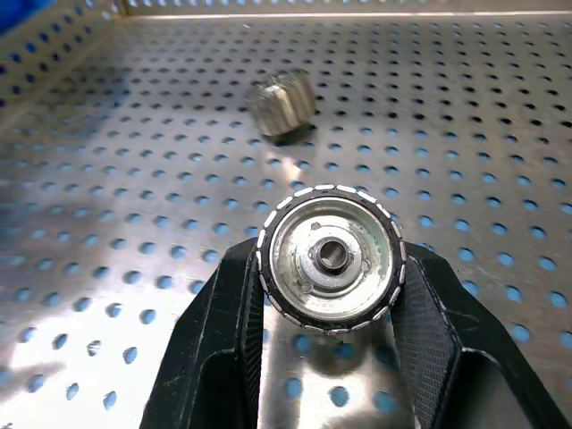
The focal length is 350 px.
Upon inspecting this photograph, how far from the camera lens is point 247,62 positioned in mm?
252

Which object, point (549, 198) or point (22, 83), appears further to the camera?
point (22, 83)

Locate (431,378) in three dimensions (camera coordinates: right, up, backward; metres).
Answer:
(0.028, -0.031, -0.066)

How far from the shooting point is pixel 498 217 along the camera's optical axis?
0.479 feet

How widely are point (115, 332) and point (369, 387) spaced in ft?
0.305

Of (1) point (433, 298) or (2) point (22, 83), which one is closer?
(1) point (433, 298)

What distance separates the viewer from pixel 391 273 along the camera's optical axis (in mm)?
85

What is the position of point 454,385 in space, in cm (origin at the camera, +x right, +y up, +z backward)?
(3.0, -2.9, -6.0)

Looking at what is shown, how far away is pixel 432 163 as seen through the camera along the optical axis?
0.554 feet

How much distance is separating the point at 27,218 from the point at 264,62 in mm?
177

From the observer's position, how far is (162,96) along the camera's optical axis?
0.229 m

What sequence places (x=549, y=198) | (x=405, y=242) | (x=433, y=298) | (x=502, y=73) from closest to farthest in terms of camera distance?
1. (x=433, y=298)
2. (x=405, y=242)
3. (x=549, y=198)
4. (x=502, y=73)

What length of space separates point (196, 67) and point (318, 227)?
0.681 ft

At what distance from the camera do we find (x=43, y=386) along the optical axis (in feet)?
0.393

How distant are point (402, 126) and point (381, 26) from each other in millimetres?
125

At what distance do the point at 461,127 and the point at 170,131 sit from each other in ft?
0.528

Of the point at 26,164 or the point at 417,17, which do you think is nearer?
the point at 26,164

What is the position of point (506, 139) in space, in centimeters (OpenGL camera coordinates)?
(11.2, 3.9, -17.5)

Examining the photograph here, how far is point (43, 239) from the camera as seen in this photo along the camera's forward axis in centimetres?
15.9

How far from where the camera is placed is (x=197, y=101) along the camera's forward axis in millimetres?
222

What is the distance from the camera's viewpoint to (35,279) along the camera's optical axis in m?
0.147

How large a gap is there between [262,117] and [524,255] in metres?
0.131

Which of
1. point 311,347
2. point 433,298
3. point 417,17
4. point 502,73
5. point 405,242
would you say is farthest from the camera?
point 417,17
